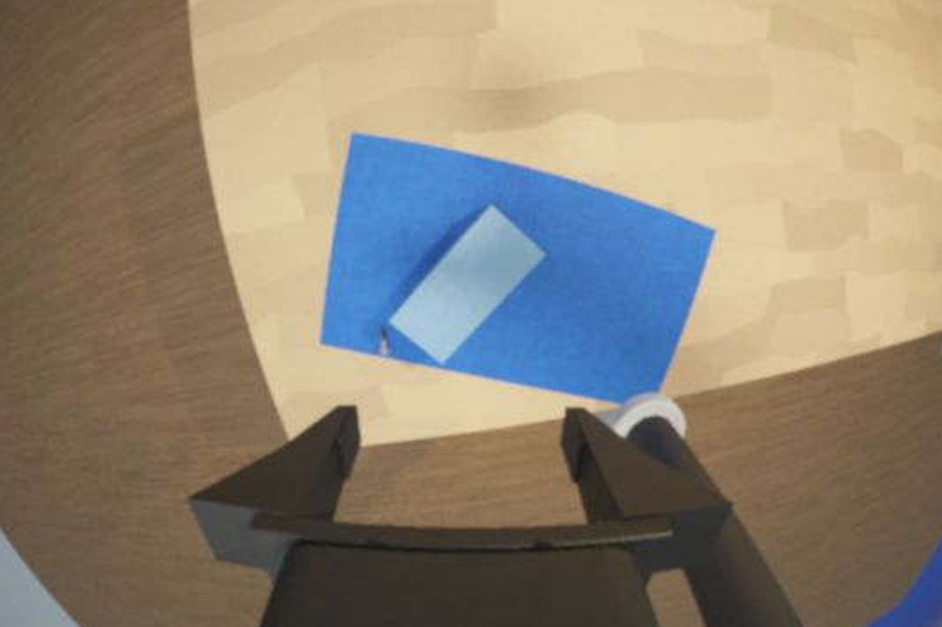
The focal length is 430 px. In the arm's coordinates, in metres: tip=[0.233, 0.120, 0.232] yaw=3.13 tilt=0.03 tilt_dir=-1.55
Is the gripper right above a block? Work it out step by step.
Block: pixel (466, 283)
Going straight down, the gripper lands at: (462, 279)
Gap right in the image ≈ 0.003 m
Gap up in the image ≈ -0.003 m
Image right, in the arm's axes = (cos(yaw), sin(yaw)) = (cos(3.13), sin(3.13)) = (-1.000, 0.012)
Image up, in the arm's axes = (-sin(yaw), cos(yaw)) = (-0.012, -1.000)
Move = gap right × image right + gap up × image up = 0.003 × (-1.000, 0.012) + (-0.003) × (-0.012, -1.000) = (-0.003, 0.003) m
Goal = tip + move = (0.233, 0.120) + (-0.003, 0.003) = (0.230, 0.123) m
Distance to move = √((-0.003)² + 0.003²) = 0.004 m
Lined up (within 0.02 m)? 0.004 < 0.02, so yes
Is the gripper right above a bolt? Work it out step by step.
Bolt: pixel (383, 341)
Going straight down, the gripper lands at: (462, 279)
Gap right in the image ≈ -0.074 m
Gap up in the image ≈ -0.068 m
Image right, in the arm's axes = (cos(yaw), sin(yaw)) = (cos(3.13), sin(3.13)) = (-1.000, 0.012)
Image up, in the arm's axes = (-sin(yaw), cos(yaw)) = (-0.012, -1.000)
Move = gap right × image right + gap up × image up = -0.074 × (-1.000, 0.012) + (-0.068) × (-0.012, -1.000) = (0.075, 0.067) m
Goal = tip + move = (0.233, 0.120) + (0.075, 0.067) = (0.308, 0.187) m
Distance to move = √(0.075² + 0.067²) = 0.101 m
Lined up (within 0.02 m)? 0.101 ≥ 0.02, so no
